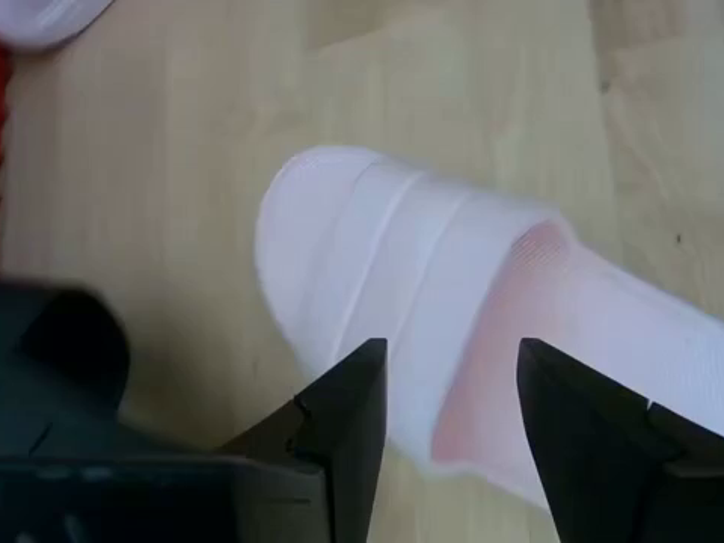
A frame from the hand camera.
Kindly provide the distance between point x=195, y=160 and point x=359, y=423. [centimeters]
about 24.5 centimeters
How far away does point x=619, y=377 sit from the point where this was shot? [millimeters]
about 183 millimeters
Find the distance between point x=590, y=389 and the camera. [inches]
about 2.9 inches
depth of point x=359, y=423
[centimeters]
about 7.8 centimeters
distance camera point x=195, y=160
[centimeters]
about 28.6 centimeters
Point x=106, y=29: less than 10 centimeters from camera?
no
